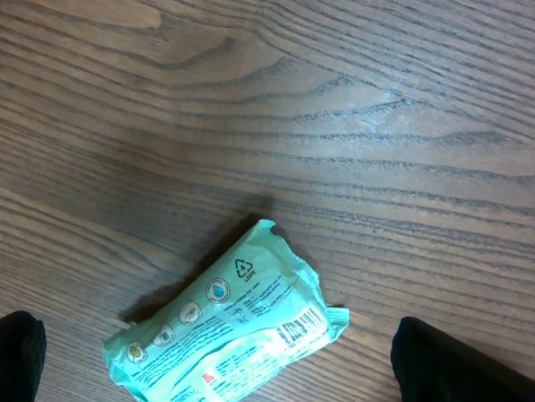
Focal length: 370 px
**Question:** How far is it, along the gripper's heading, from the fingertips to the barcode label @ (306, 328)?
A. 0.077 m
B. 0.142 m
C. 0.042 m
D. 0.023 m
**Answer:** A.

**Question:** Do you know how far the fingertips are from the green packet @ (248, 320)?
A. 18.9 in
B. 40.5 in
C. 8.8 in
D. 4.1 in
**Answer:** D.

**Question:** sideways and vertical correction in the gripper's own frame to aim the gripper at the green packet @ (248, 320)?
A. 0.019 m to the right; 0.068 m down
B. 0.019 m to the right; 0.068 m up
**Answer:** A.

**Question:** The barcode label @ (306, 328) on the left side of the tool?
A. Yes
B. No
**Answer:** B.

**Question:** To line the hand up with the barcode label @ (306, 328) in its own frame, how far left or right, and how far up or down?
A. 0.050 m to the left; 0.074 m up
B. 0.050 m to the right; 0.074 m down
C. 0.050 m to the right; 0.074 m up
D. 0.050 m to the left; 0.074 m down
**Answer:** B.

